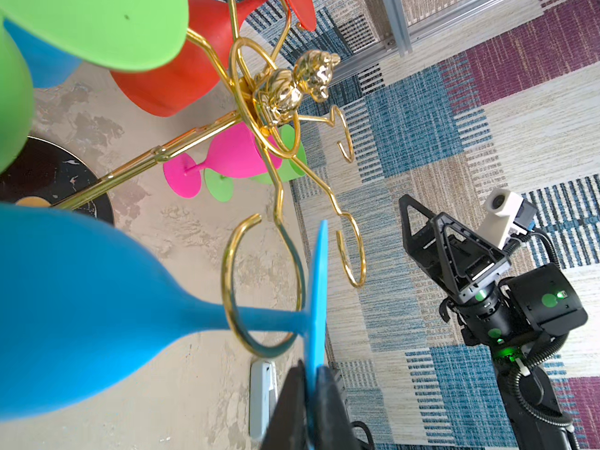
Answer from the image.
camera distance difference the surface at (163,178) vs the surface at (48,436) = 17.6 centimetres
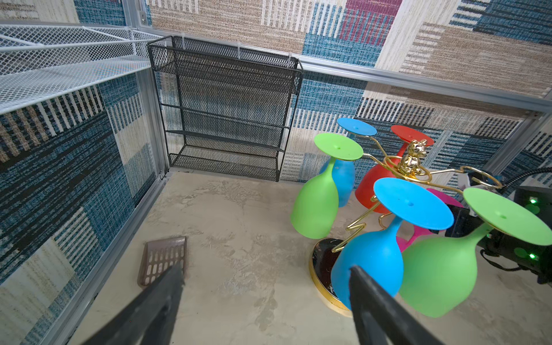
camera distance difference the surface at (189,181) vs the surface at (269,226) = 10.5 centimetres
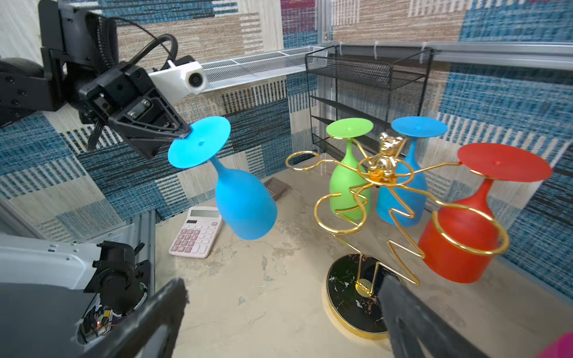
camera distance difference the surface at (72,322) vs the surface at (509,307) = 6.7 centimetres
